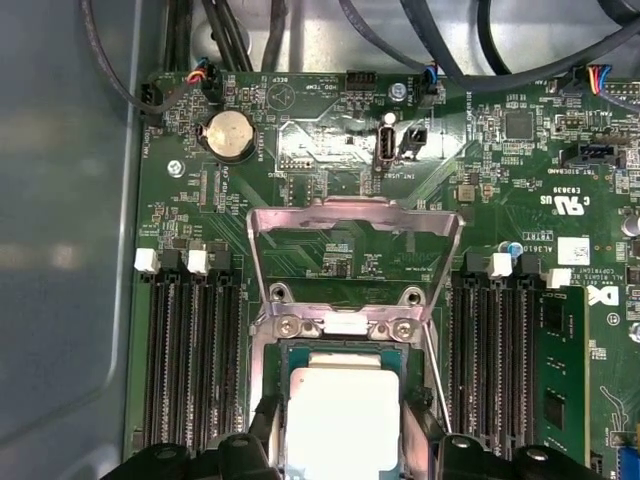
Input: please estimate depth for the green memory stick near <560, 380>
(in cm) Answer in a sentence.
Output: I'd say 14.1 centimeters.
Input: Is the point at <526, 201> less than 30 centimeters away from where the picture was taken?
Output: yep
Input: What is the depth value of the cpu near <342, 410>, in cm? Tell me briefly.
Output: Close to 14.8 centimeters.
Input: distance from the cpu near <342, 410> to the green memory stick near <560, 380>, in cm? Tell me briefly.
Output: About 8.0 centimeters apart.
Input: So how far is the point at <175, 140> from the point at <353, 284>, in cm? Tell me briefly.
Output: Close to 9.9 centimeters.
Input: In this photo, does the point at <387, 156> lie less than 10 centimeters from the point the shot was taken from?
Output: nope
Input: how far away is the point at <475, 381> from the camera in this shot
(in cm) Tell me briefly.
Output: 15.9 centimeters, roughly.
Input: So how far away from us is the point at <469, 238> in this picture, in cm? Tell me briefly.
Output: Roughly 16.6 centimeters from the viewpoint.
